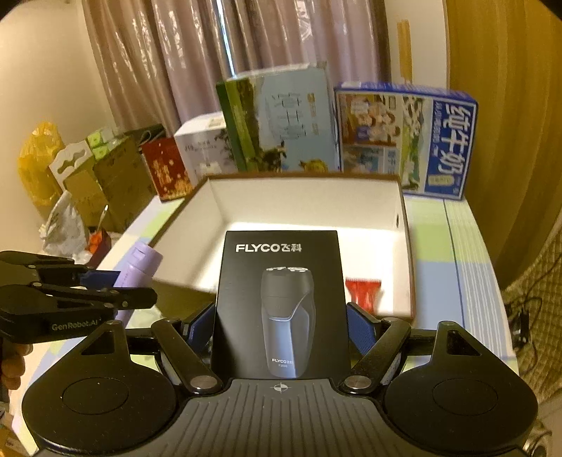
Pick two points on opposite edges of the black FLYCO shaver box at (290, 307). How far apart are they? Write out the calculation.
Actual size: about 6.8 cm
Edge pixels: (216, 307), (345, 307)
Size in the image = 345 - 216 = 129 px
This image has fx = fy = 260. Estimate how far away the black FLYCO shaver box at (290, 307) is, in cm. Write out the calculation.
Depth = focal length * actual size / size in the image = 260 * 6.8 / 129 = 13.7 cm
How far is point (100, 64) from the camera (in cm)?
118.8
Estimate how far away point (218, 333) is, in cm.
12.6
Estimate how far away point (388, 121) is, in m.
0.426
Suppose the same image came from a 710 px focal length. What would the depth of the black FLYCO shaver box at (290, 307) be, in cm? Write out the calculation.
Depth = focal length * actual size / size in the image = 710 * 6.8 / 129 = 37.4 cm
